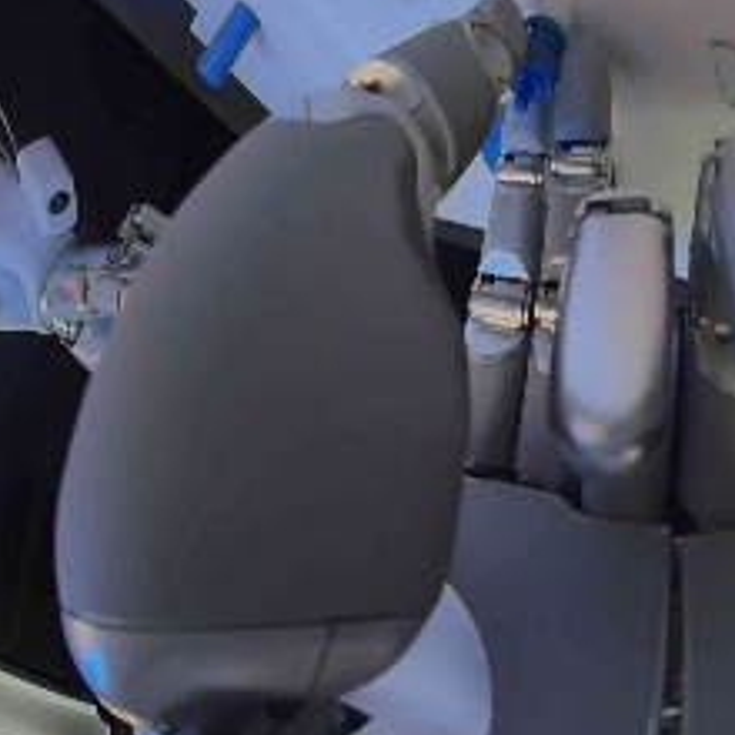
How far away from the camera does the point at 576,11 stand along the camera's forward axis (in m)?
0.097

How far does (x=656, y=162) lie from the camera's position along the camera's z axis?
0.127 m

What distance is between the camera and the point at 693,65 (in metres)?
0.086

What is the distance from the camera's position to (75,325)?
0.971 ft

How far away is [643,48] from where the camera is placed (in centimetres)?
9.2
